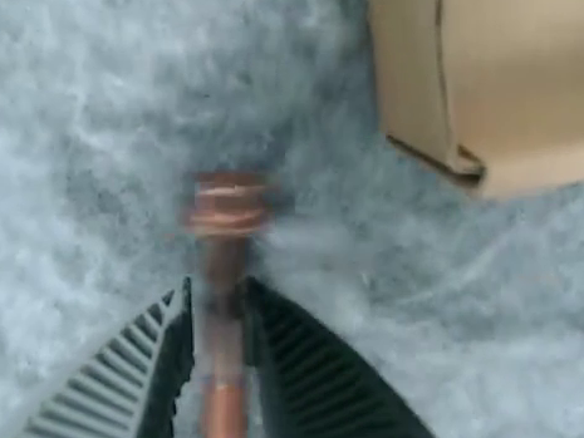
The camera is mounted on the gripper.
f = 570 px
Range to the surface at (4, 0)?
A: 0.113 meters
B: 0.270 meters
C: 0.073 meters
D: 0.174 meters
A

Range to the surface at (447, 283)?
A: 0.047 meters
B: 0.027 meters
C: 0.081 meters
D: 0.139 meters
D

Range to the copper-coloured metal bolt at (224, 211)?
A: 0.116 meters
B: 0.571 meters
C: 0.198 meters
D: 0.336 meters
A

